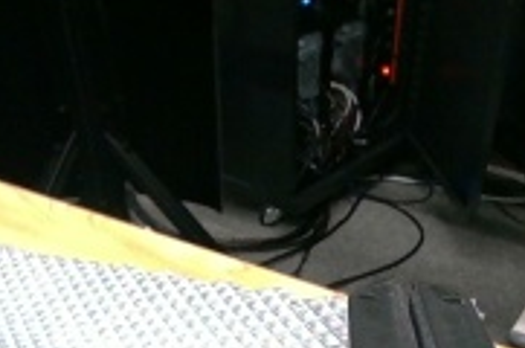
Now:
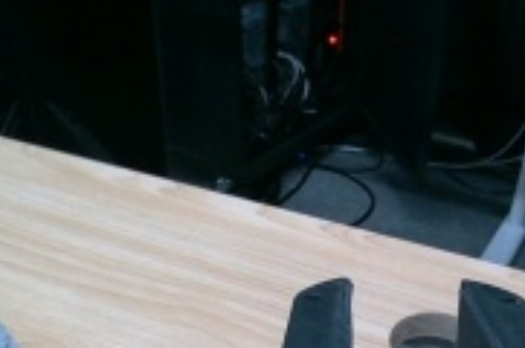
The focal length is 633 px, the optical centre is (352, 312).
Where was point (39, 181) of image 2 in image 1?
[104, 257]
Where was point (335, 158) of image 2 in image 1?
[384, 187]
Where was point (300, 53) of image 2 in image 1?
[353, 84]
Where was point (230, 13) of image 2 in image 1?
[287, 44]
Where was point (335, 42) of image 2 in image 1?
[388, 73]
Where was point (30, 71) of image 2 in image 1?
[90, 102]
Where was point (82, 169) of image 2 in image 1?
[148, 244]
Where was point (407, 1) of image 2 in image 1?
[464, 36]
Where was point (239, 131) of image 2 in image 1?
[290, 164]
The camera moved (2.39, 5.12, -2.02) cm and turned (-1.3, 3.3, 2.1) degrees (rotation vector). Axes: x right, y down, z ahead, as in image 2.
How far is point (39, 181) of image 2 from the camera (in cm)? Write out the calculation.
Same point in image 1: (104, 257)
Lens distortion: small
Without the rotation = (104, 257) rotated by (1.3, -3.3, -2.1) degrees = (58, 251)
Shift in y = 251 - 181 = 70 px
Pixels from centre = 251 - 312 = -61 px
Depth = (focal length · move down - pixels from centre · move ahead) / shift = (633 · 5.12 - (-61) · (-2.02)) / 70 = (3240.96 - 123.22) / 70 = 3117.74 / 70 = 44.5 cm
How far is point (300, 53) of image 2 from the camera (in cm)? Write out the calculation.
Same point in image 1: (353, 84)
Lens distortion: small
Without the rotation = (353, 84) rotated by (1.3, -3.3, -2.1) degrees = (308, 68)
Shift in y = 68 - 53 = 15 px
Pixels from centre = 68 - 312 = -244 px
Depth = (focal length · move down - pixels from centre · move ahead) / shift = (633 · 5.12 - (-244) · (-2.02)) / 15 = (3240.96 - 492.88) / 15 = 2748.08 / 15 = 183.2 cm
